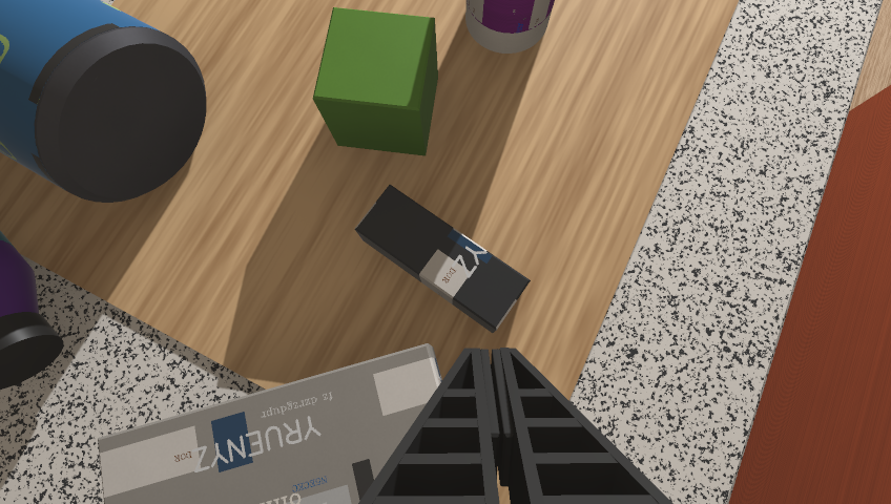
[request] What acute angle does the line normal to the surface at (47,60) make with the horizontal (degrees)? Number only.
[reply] 89
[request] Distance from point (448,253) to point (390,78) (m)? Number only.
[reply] 0.074
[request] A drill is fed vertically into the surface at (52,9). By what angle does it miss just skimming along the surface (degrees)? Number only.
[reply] 64
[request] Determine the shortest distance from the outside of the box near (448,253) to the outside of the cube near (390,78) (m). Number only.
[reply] 0.024
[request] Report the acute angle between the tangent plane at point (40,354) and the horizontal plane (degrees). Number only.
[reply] 90
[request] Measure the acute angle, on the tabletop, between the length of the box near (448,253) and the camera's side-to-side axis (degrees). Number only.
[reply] 36
